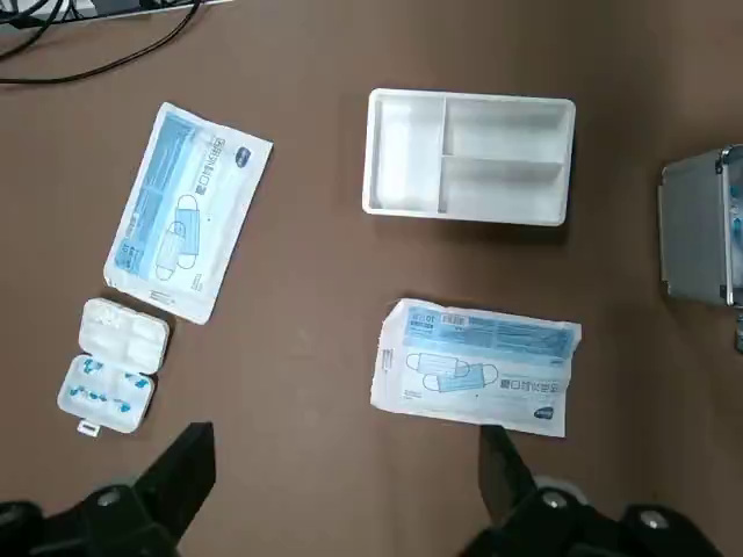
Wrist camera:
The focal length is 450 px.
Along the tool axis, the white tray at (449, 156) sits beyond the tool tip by 41 cm.
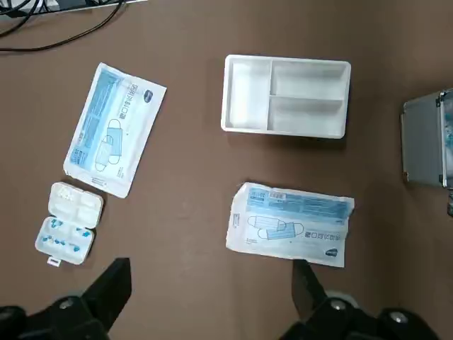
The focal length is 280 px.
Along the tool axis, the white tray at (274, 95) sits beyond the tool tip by 41 cm.
